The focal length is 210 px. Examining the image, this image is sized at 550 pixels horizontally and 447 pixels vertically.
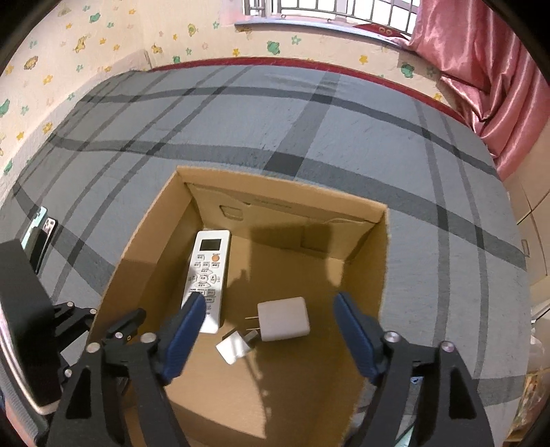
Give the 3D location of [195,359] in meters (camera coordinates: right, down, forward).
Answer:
(-0.089, 0.142, 0.208)

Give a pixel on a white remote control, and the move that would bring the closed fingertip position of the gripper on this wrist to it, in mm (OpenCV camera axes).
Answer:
(206, 272), offset (-78, 3, 112)

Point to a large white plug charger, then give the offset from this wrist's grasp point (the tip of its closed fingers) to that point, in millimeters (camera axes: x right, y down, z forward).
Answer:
(284,318), offset (12, 45, 76)

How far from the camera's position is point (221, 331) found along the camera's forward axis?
0.738ft

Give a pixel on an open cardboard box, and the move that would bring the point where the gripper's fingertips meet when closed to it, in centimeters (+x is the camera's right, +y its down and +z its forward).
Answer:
[282, 187], offset (0.9, -8.2, 5.5)

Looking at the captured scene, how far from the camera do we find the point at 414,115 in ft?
1.470

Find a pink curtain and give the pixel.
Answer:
(481, 86)

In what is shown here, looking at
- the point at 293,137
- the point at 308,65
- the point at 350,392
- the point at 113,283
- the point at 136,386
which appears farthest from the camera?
the point at 308,65

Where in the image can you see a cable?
(406, 431)

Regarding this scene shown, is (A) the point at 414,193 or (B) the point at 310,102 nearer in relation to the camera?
(A) the point at 414,193

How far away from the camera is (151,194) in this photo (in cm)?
33.6

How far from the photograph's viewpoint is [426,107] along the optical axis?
0.477 meters

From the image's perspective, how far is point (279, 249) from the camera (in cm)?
27.3

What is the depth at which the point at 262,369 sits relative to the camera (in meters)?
0.203

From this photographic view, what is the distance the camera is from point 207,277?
0.781 feet

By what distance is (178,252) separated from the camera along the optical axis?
236mm

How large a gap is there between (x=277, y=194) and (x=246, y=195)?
0.114 feet

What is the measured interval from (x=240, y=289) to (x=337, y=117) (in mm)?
437

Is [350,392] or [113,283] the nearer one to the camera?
[350,392]

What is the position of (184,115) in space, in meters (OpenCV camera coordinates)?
(-0.236, -0.333, 0.467)

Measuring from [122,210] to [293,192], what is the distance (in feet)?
1.064

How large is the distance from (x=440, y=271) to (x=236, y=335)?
301 millimetres

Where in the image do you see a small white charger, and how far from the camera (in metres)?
(234, 347), 0.193 metres
